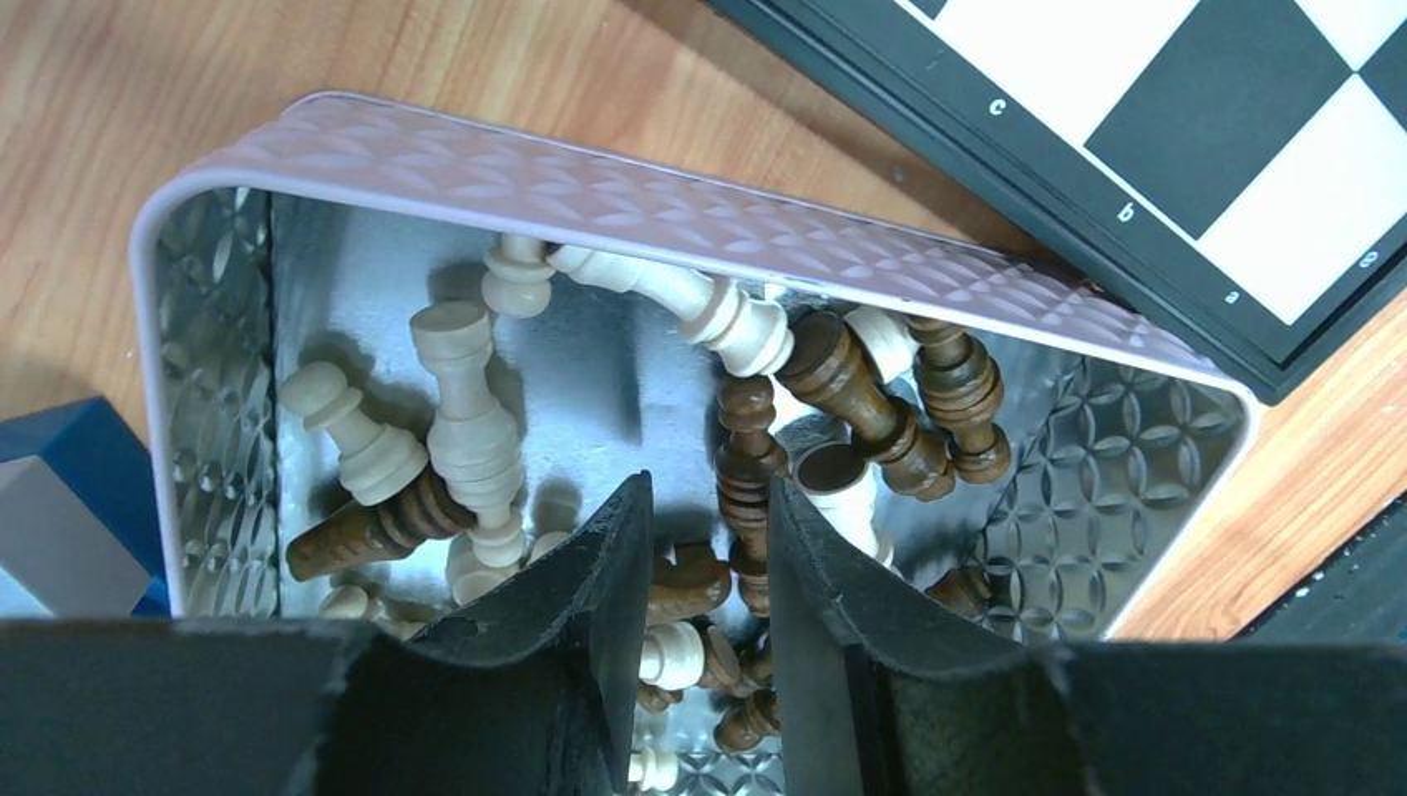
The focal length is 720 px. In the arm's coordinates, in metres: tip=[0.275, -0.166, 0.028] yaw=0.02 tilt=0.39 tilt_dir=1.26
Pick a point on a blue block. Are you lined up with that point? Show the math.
Blue block: pixel (67, 499)
Where the gripper would land: (700, 444)
Gap right in the picture ≈ -0.116 m
Gap up in the picture ≈ 0.010 m (measured parallel to the ground, though from here the point appears below the landing spot)
Picture right, in the arm's axes = (cos(yaw), sin(yaw)) = (cos(0.02), sin(0.02)) = (1.000, 0.020)
Picture up, in the arm's axes = (-sin(yaw), cos(yaw)) = (-0.020, 1.000)
Move = gap right × picture right + gap up × picture up = -0.116 × (1.000, 0.020) + 0.010 × (-0.020, 1.000) = (-0.116, 0.008) m
Goal = tip + move = (0.275, -0.166) + (-0.116, 0.008) = (0.159, -0.158) m
Distance to move = √((-0.116)² + 0.008²) = 0.116 m
Lined up (within 0.02 m)? 0.116 ≥ 0.02, so no
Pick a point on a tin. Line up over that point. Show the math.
Tin: pixel (664, 189)
Where the gripper would land: (700, 444)
Gap right in the picture ≈ -0.009 m
Gap up in the picture ≈ 0.062 m
Picture right, in the arm's axes = (cos(yaw), sin(yaw)) = (cos(0.02), sin(0.02)) = (1.000, 0.020)
Picture up, in the arm's axes = (-sin(yaw), cos(yaw)) = (-0.020, 1.000)
Move = gap right × picture right + gap up × picture up = -0.009 × (1.000, 0.020) + 0.062 × (-0.020, 1.000) = (-0.010, 0.062) m
Goal = tip + move = (0.275, -0.166) + (-0.010, 0.062) = (0.265, -0.104) m
Distance to move = √((-0.010)² + 0.062²) = 0.063 m
Already lined up (within 0.02 m)? 0.063 ≥ 0.02, so no
